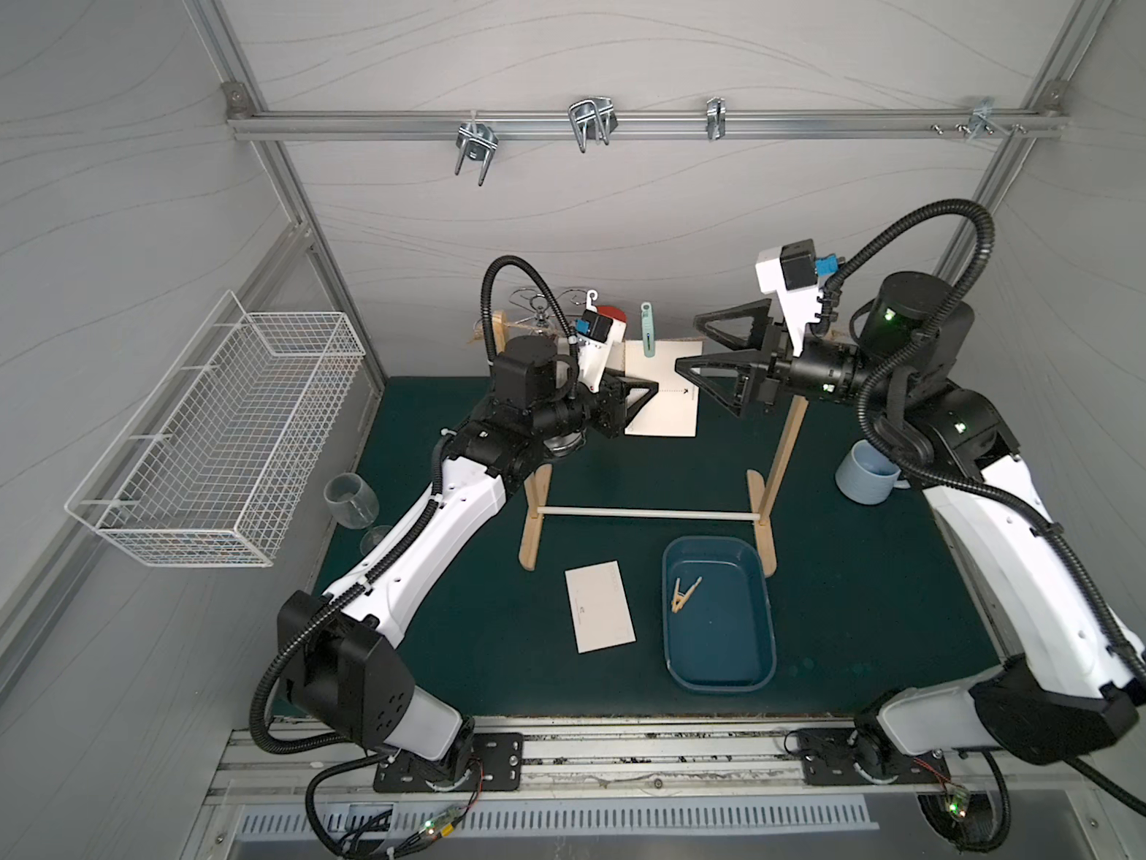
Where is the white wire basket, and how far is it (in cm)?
(245, 421), 73.6 cm
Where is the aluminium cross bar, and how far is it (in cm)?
(1036, 123), 80.6 cm
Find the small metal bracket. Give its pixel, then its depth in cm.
(716, 126), 79.6 cm
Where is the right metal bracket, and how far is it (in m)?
(982, 119), 0.786 m
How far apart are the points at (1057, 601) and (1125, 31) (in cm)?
83.7
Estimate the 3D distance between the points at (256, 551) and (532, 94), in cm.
72.2
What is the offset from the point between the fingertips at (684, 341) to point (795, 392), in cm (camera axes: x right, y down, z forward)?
10.0, 5.4, -3.5
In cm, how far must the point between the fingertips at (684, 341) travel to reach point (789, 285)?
12.1
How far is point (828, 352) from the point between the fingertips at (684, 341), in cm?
13.7
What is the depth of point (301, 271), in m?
0.97
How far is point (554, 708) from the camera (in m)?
0.80
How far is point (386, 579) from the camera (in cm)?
44.6
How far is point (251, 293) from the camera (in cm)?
80.0
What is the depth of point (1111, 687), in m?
0.39
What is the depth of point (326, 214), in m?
0.94
